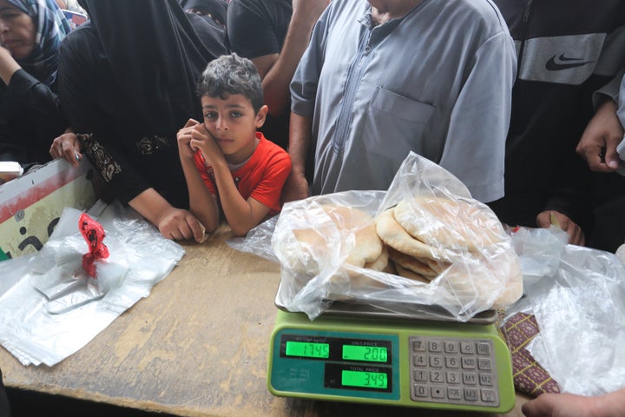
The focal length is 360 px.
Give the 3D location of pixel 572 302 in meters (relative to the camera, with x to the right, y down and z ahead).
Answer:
(0.53, 0.19, 0.74)

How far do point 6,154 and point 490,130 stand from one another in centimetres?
149

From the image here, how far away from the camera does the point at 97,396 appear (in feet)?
2.03

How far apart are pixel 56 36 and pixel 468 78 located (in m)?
1.37

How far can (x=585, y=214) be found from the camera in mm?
1051

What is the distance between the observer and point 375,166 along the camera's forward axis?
2.99 ft

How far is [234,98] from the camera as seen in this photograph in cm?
92

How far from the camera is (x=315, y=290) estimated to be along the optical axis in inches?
21.6

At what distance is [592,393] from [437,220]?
1.20 ft

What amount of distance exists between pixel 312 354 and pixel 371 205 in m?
0.35

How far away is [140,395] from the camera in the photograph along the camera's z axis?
617mm

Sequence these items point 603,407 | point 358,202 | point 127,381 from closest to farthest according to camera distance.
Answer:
1. point 603,407
2. point 127,381
3. point 358,202

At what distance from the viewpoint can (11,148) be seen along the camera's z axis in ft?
4.06

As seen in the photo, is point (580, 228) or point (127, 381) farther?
point (580, 228)

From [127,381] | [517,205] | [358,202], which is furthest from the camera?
[517,205]

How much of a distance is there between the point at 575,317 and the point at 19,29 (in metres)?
1.71

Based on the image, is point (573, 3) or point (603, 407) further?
point (573, 3)

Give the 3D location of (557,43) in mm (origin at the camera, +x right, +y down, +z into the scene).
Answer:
(641, -430, 944)

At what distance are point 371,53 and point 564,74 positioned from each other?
1.77 ft

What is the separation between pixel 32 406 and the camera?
0.82 metres

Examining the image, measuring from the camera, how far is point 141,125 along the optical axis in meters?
1.04

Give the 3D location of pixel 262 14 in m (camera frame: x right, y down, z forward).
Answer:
(-0.14, -0.56, 1.05)

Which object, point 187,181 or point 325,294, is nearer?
point 325,294
